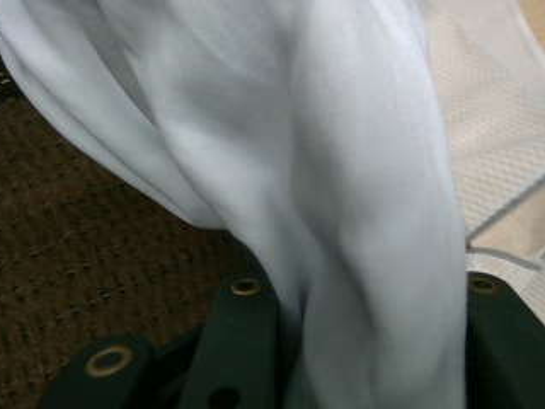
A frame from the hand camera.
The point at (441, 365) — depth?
From the lens, the point at (441, 365) is about 6.0 centimetres away.
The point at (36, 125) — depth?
From the lens, the point at (36, 125) is about 31.5 centimetres away.
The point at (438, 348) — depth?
From the lens, the point at (438, 348) is about 6.0 centimetres away.
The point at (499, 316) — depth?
From the lens, the point at (499, 316) is about 6.3 centimetres away.
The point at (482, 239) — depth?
From the lens, the point at (482, 239) is about 32.9 centimetres away.
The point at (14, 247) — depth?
From the lens, the point at (14, 247) is about 28.7 centimetres away.
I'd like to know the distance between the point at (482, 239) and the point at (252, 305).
From the point at (482, 239) to the point at (252, 305) it is 32.6 centimetres.
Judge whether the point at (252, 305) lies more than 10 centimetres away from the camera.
No
